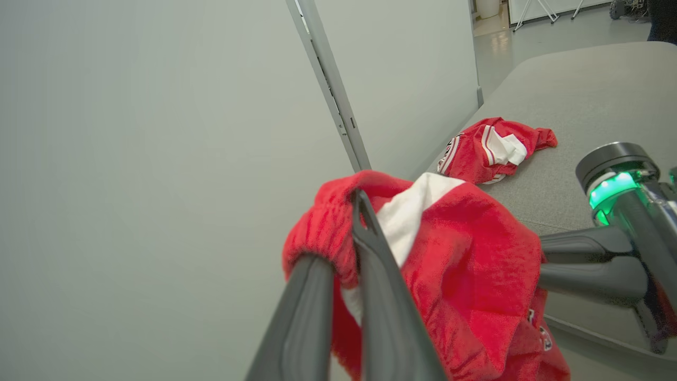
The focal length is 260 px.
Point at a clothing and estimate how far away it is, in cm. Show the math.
Pixel: (497, 143)
Endpoints: (478, 122), (508, 174)
Size in the image = √((508 − 478)² + (174 − 122)²) = 60 px
Real size ≈ 12.3 cm
Depth = focal length × real size ÷ size in the image = 260 × 12.3 ÷ 60 = 53.3 cm
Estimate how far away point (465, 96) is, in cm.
131.3
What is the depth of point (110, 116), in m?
0.419
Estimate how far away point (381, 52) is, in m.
0.865
